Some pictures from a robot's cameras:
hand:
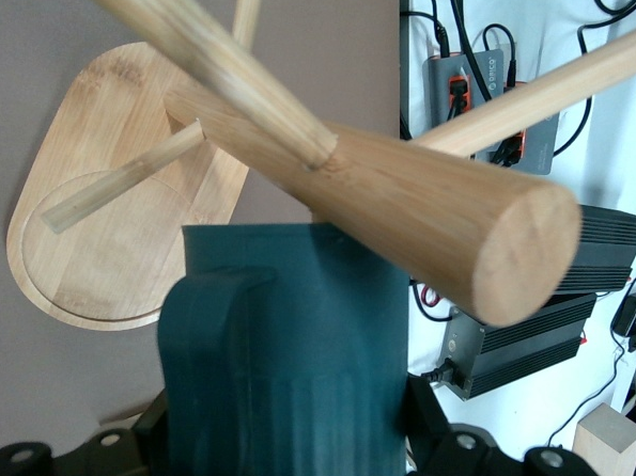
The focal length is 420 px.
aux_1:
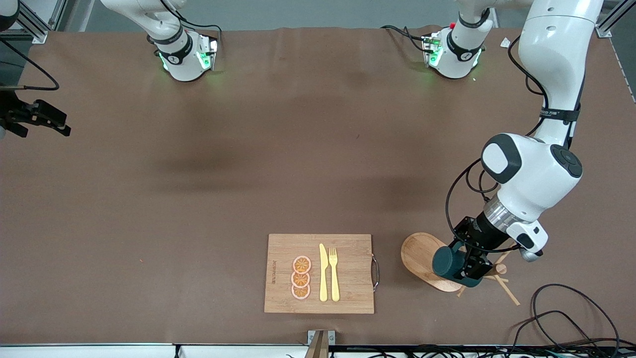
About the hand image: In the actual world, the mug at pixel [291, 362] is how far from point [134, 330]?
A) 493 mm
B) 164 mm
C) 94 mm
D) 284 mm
D
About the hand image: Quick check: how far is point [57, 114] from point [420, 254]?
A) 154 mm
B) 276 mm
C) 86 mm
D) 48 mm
B
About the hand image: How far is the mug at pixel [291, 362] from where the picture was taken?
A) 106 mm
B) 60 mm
A
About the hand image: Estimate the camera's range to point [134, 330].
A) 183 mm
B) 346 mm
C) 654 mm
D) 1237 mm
B
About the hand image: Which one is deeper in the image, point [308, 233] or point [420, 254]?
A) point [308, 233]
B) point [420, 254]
A
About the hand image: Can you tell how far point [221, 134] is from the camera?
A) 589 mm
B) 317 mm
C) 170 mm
C
